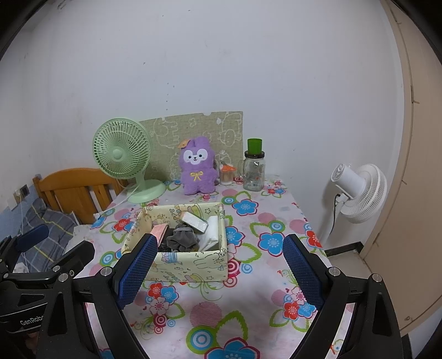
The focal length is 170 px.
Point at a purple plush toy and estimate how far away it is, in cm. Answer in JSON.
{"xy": [197, 167], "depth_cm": 60.9}
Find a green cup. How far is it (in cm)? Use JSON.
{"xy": [254, 146], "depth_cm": 55.8}
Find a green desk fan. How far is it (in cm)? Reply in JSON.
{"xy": [122, 157], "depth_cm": 47.3}
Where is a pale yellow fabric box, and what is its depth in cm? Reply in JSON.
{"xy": [191, 262], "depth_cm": 26.6}
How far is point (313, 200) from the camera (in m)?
0.810
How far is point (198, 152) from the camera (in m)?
0.626
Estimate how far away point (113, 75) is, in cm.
51.3
